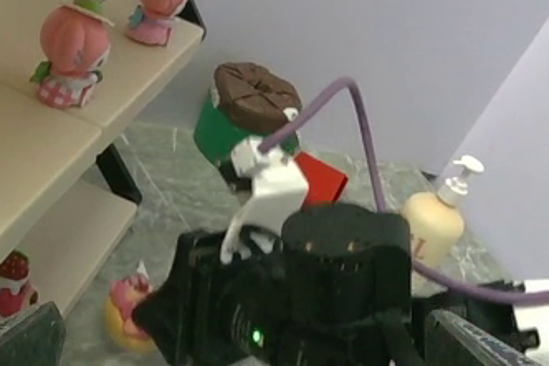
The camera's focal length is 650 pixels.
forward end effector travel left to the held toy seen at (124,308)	0.217 m
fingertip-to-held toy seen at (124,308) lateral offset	left: 0.113 m
